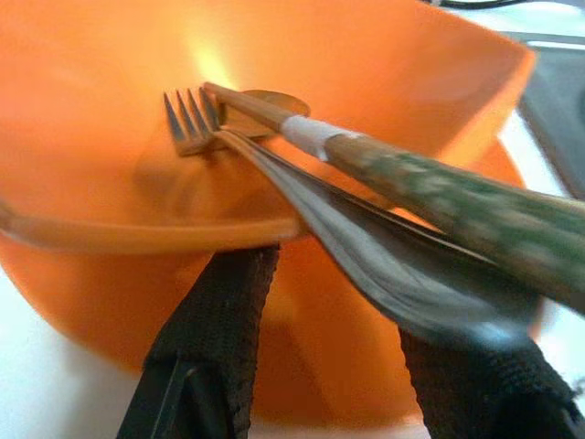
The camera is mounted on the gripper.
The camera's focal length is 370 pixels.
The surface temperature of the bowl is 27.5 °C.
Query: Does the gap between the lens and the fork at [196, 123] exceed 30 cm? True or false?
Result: false
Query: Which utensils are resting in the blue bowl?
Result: The bowl is orange rather than blue, and it holds a fork among other utensils.
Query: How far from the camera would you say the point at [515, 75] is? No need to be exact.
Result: Roughly 12 cm from the viewpoint.
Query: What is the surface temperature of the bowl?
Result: 27.5 °C
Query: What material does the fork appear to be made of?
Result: Shiny metal
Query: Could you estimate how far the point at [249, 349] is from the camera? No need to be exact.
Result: The depth is 7 cm.
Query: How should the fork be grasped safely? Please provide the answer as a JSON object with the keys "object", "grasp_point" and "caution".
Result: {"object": "fork", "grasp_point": "handle", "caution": "Keep the tines clear of people and lift slowly to avoid disturbing the other utensils."}
